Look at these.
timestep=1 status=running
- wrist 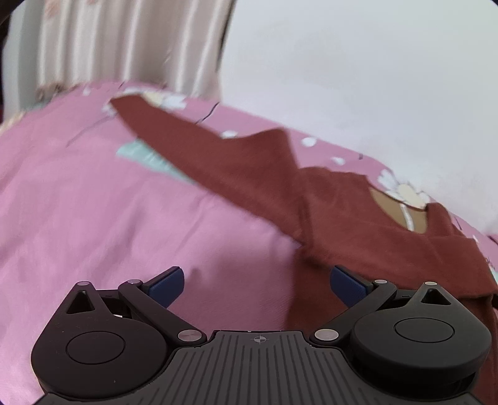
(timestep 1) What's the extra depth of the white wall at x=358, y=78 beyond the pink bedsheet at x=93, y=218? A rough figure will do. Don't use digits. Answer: eighteen centimetres
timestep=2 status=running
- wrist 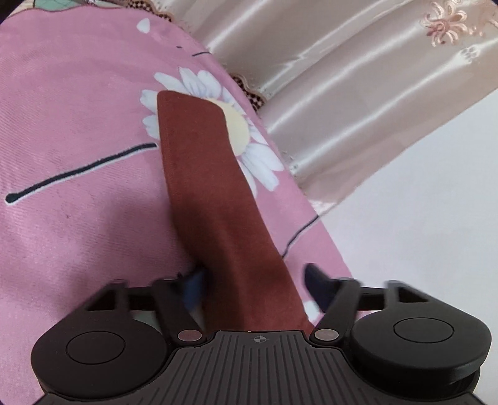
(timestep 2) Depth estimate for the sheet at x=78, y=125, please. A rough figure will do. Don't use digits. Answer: twelve centimetres
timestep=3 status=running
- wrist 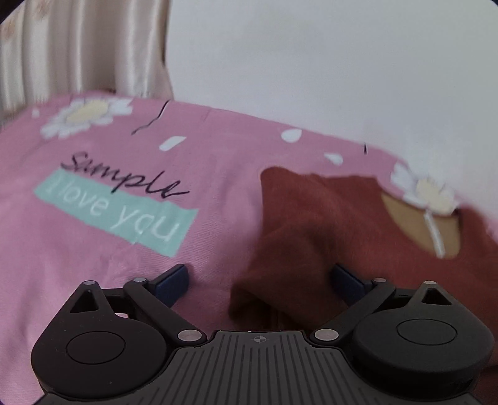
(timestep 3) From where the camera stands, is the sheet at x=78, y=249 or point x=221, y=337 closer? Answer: point x=221, y=337
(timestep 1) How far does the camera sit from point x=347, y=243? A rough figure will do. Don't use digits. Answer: twenty-five centimetres
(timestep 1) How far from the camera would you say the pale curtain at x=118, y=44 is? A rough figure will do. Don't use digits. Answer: forty-two centimetres
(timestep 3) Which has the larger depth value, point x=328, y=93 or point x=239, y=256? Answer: point x=328, y=93
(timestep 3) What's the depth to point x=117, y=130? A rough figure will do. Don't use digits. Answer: twenty-seven centimetres
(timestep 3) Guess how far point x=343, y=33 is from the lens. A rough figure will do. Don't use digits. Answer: twenty-three centimetres
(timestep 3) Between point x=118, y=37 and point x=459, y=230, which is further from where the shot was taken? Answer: point x=118, y=37
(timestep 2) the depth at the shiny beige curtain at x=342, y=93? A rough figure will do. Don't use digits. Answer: twenty-seven centimetres
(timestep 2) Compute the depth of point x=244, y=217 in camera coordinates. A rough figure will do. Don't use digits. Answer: nineteen centimetres
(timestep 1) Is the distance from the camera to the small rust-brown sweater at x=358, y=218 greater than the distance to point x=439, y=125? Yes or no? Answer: no
